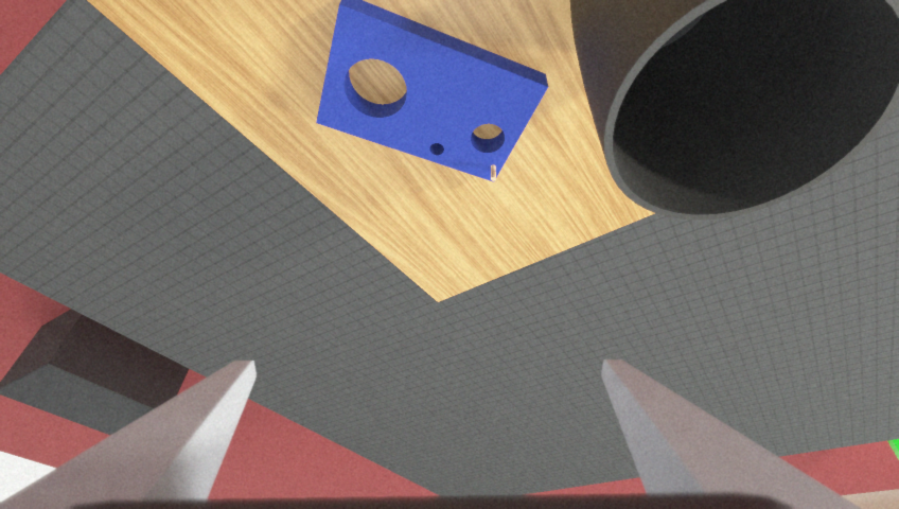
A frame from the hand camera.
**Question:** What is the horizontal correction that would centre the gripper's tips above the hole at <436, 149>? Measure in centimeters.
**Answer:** 14.6

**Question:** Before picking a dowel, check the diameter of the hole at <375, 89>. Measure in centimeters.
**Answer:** 5.2

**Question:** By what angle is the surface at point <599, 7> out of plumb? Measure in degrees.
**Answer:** 1

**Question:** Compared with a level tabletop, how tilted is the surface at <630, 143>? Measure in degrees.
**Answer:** 89

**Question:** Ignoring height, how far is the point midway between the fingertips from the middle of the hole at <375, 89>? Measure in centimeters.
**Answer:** 11.1

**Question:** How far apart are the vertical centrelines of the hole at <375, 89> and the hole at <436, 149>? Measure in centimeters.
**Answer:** 7.5

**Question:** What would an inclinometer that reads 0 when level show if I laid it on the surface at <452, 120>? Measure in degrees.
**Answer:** 0

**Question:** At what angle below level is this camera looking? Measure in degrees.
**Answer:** 43

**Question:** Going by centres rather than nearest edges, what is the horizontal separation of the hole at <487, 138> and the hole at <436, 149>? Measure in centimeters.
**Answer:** 4.7

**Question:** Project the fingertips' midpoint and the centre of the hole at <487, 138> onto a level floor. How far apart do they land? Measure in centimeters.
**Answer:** 13.5

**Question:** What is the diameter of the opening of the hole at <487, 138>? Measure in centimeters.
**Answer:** 3.0

